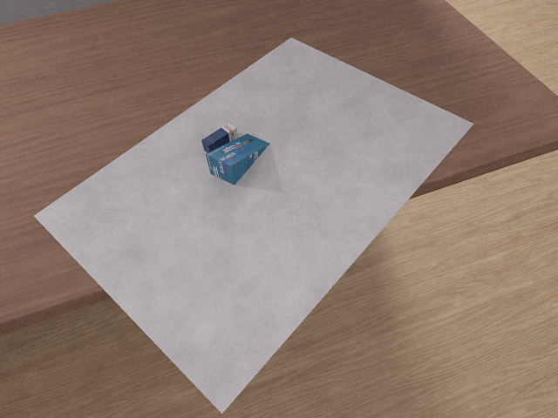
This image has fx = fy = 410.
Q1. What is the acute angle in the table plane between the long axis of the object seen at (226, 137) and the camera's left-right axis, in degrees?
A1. 43 deg

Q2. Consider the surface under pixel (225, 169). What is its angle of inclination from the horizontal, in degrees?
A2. 89 deg

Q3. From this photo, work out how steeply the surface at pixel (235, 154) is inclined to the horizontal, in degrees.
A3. 24 deg

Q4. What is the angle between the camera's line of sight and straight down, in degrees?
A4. 35 deg

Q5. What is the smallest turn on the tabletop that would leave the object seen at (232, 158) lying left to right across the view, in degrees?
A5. 58 deg

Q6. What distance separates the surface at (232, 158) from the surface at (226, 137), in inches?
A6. 2.8 inches

